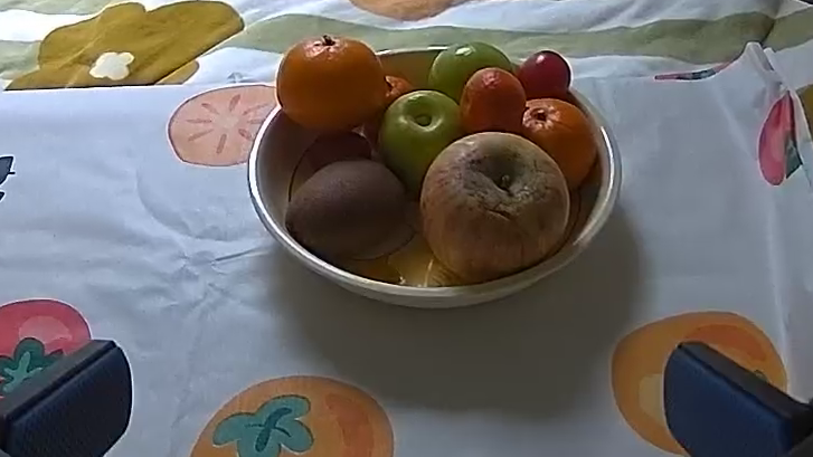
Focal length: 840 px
To bring the pale brown apple over to the small red fruit at column 494, row 97, does the robot need to move it down or up in the image? up
Is a gripper opening of 3.6 cm too small to fit around the pale brown apple? yes
